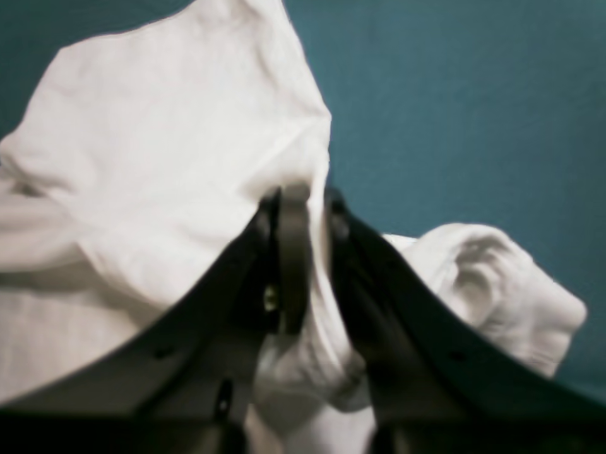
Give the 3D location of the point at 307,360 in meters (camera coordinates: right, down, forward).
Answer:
(0.001, 0.037, 0.096)

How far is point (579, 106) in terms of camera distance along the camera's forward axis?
14.5cm

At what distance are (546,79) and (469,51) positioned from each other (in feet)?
0.12

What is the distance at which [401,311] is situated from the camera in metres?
0.07

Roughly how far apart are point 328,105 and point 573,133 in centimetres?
11.1

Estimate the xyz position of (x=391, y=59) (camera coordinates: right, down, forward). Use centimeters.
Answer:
(4.6, -8.8, 18.0)

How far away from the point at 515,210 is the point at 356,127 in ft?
0.27

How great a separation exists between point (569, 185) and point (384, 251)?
10.6 centimetres

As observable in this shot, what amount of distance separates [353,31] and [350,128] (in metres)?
0.06

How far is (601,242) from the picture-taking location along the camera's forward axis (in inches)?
5.14

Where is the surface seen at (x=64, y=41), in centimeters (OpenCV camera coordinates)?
(-19.6, -15.3, 28.8)

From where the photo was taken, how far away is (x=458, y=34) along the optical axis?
0.561 ft

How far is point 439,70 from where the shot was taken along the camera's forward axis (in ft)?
0.56

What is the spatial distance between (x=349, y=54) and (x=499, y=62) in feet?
0.24

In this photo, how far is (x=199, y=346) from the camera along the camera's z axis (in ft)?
0.19

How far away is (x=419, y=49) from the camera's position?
0.18 meters

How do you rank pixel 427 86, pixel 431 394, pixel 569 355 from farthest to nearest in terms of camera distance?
pixel 427 86 → pixel 569 355 → pixel 431 394

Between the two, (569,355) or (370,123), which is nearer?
(569,355)

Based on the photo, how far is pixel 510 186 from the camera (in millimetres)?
146

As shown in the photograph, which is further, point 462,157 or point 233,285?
point 462,157

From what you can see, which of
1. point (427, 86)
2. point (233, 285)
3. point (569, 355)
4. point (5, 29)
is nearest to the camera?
point (233, 285)

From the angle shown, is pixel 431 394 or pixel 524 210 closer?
pixel 431 394

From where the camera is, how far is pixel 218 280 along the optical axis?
77mm
